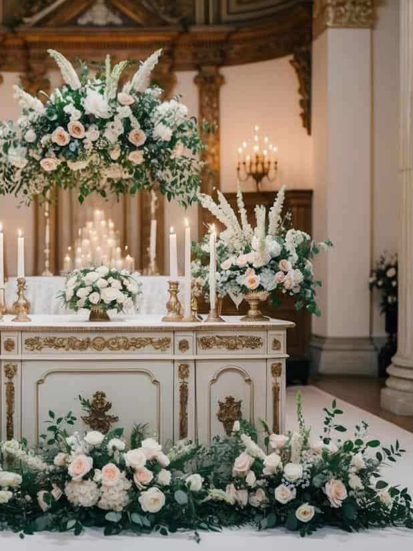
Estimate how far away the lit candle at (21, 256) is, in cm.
580.9
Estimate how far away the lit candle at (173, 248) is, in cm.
571.5
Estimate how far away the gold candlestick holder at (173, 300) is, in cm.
573.0
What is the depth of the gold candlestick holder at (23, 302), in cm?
581.2
